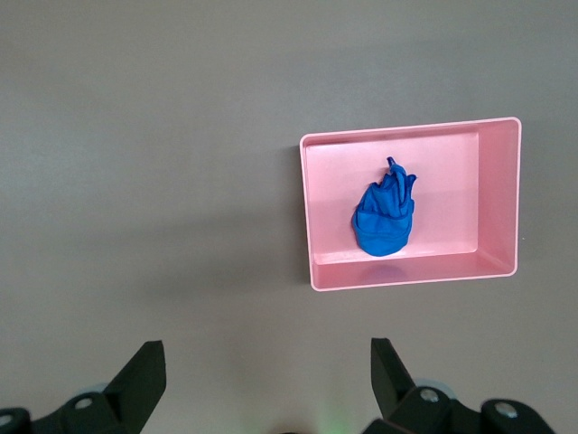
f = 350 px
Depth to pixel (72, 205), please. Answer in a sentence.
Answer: The distance between the lens and pixel (72, 205) is 62.5cm.
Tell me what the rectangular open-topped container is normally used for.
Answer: Holding or storing small items
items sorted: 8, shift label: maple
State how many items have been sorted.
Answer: 8 items
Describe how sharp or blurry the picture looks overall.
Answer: The picture is mostly clear, with soft shadows and a few faint reflections on the grey surface.
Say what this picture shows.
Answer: A crumpled blue item sits in a pink rectangular bin on a plain grey surface, with two black gripper fingers at the bottom edge.
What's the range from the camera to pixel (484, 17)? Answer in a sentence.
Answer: Pixel (484, 17) is at a depth of 55.8cm.
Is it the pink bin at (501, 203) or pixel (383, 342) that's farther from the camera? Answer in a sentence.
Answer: Ranking the pink bin at (501, 203) and pixel (383, 342) by depth, the farther comes out as the pink bin at (501, 203).
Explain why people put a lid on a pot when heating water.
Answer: A lid traps heat and steam, so the water boils faster and uses less energy.
